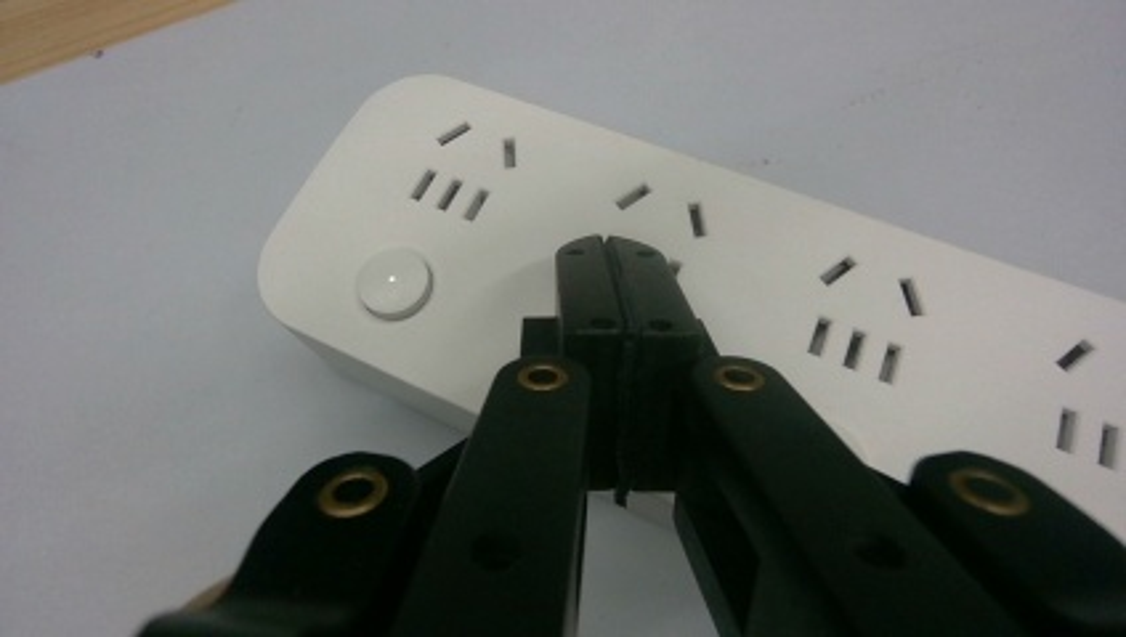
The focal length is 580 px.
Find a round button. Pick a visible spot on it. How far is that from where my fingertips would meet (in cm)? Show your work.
Where the fingertips would meet: at (614, 329), depth ≈ 11.2 cm
Round button: at (397, 282), depth ≈ 11.7 cm
Ahead = object depth − fingertip depth = 11.7 − 11.2 = 0.5 cm
Right of the fingertips ≈ -4.4 cm
Down from the fingertips ≈ -0.9 cm
Straight-line distance = √(ahead² + right² + down²) = √(0.5² + (-4.4)² + (-0.9)²) = 4.5 cm
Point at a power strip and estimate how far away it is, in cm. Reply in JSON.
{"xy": [808, 224], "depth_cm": 11.9}
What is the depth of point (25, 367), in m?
0.15
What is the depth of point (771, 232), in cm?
11.9
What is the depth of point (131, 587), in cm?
12.7
